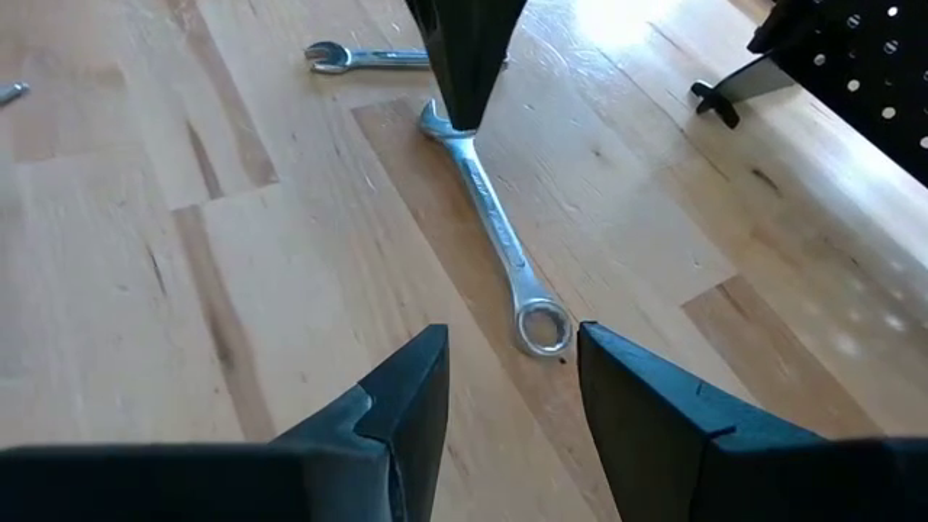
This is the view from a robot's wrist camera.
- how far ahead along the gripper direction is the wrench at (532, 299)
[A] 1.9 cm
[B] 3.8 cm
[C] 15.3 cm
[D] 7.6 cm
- [D]
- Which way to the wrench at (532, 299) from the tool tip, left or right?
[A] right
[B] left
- [A]
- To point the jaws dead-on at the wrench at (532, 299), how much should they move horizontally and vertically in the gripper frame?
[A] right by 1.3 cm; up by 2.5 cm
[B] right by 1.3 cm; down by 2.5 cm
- [B]
